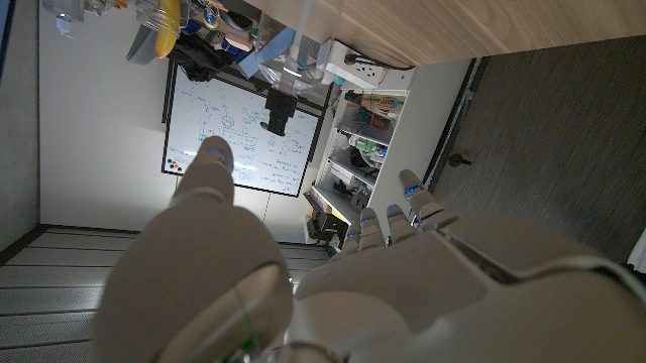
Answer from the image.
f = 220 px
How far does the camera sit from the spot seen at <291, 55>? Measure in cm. ~21 cm.
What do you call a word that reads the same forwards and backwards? A palindrome
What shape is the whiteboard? The whiteboard is rectangular.
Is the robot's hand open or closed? The hand is open, with its thumb and fingers apart.
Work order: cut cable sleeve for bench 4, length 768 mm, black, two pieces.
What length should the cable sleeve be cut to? The cable sleeve should be cut to 768 mm.
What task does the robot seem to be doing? No clear task is under way, as the robot's hand is just held open and empty near a cluttered table.
